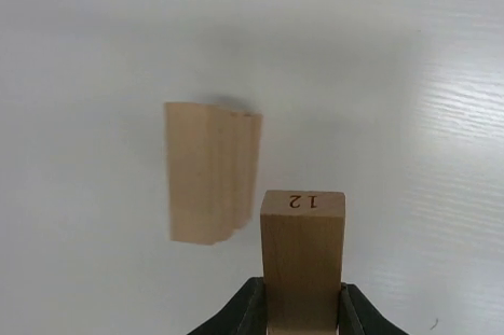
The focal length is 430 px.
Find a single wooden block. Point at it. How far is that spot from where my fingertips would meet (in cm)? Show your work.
Where the fingertips would meet: pixel (299, 290), depth ≈ 14.9 cm
Single wooden block: pixel (301, 278), depth ≈ 13.3 cm
Ahead = object depth - fingertip depth = 13.3 - 14.9 = -1.6 cm
Right of the fingertips ≈ 0.1 cm
Down from the fingertips ≈ -0.6 cm
Straight-line distance = √(ahead² + right² + down²) = √((-1.6)² + 0.1² + (-0.6)²) = 1.7 cm
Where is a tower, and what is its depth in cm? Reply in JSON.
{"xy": [212, 170], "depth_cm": 23.1}
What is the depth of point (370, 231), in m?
0.300
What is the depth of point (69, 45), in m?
0.302
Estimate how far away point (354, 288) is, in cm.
12.9
